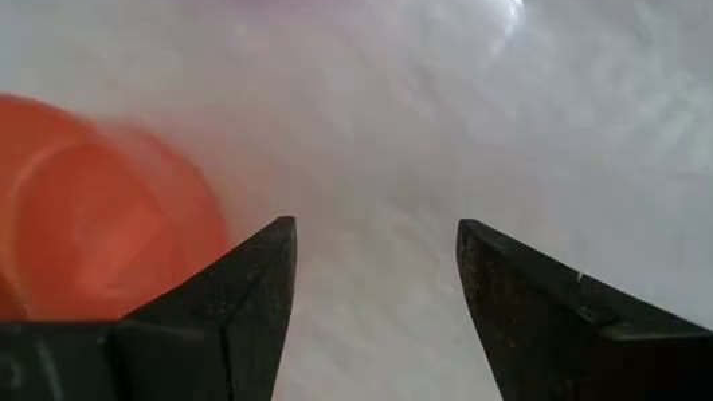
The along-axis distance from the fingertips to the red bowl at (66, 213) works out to 64 millimeters.
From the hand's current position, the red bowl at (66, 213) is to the left.
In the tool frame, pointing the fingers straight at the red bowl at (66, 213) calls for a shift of 122 millimeters to the left and 27 millimeters down.
